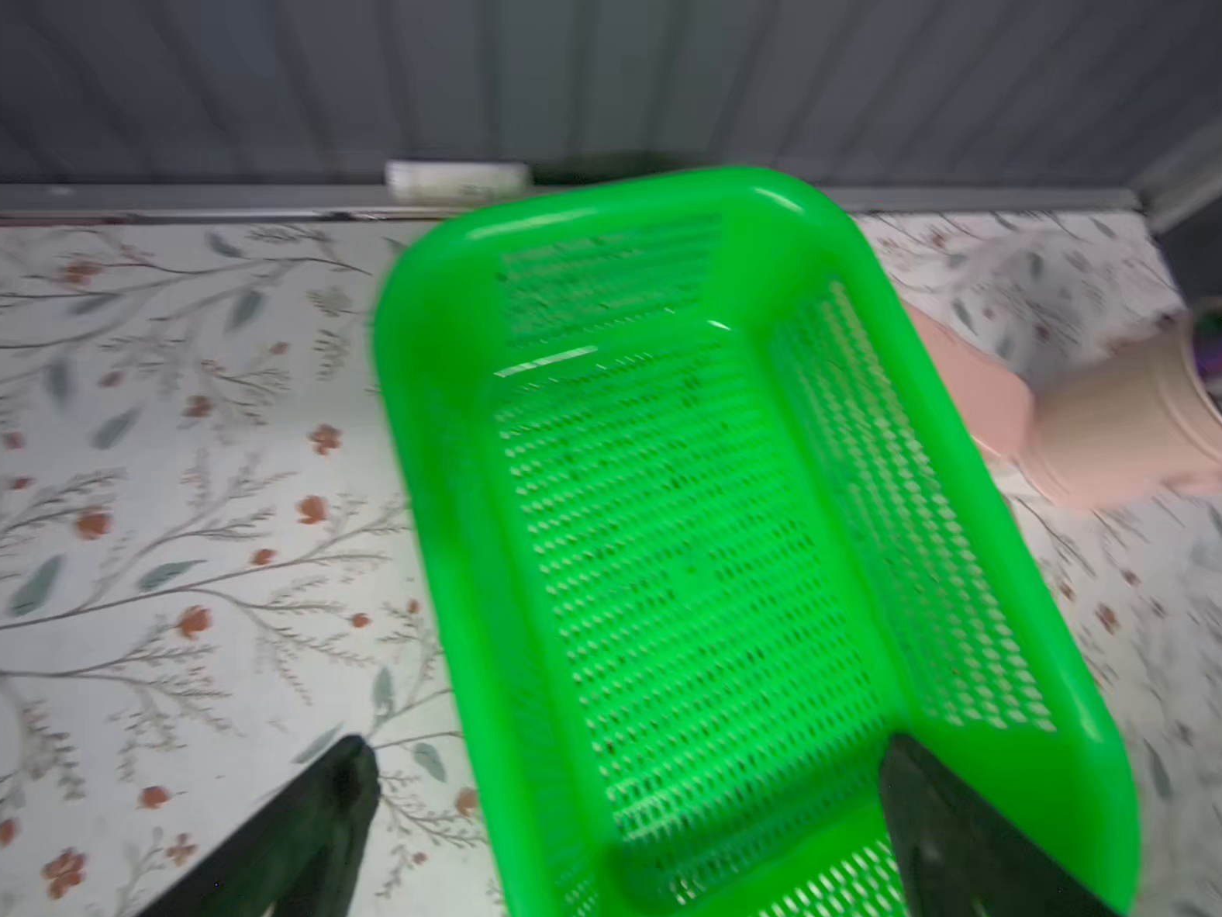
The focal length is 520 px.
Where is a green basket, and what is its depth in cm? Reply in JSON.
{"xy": [733, 576], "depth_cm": 32.0}
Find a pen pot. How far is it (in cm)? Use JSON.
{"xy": [1131, 434], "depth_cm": 31.7}
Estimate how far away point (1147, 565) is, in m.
0.382
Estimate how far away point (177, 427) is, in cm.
29.2
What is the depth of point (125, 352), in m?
0.299
